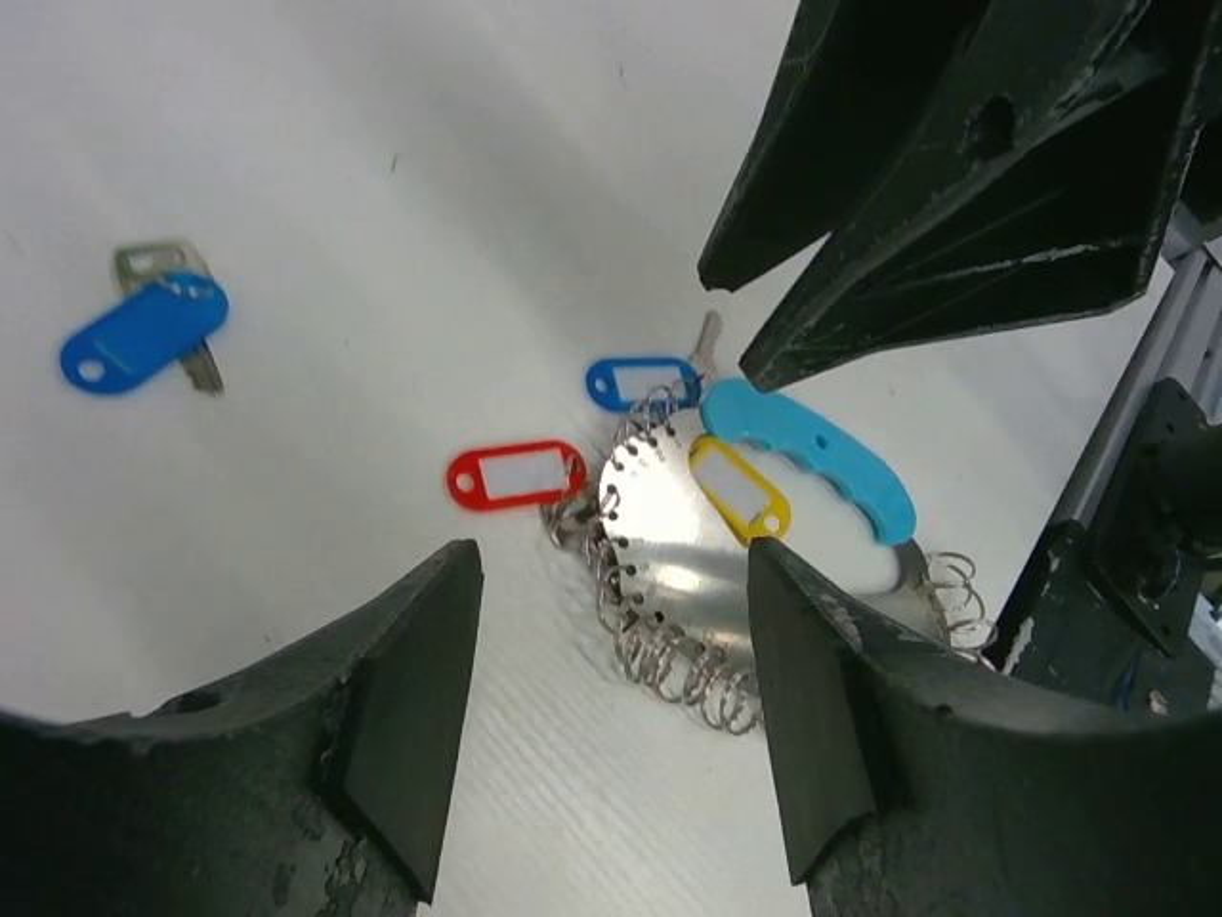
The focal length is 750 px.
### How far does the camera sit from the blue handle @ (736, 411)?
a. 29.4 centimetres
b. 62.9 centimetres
a.

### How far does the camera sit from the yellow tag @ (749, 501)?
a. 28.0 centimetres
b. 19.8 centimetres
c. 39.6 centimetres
a.

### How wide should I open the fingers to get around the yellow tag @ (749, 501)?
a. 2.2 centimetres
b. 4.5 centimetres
a.

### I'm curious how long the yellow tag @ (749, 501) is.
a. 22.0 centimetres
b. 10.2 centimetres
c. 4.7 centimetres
c.

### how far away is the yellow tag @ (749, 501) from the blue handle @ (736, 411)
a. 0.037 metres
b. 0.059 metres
a.

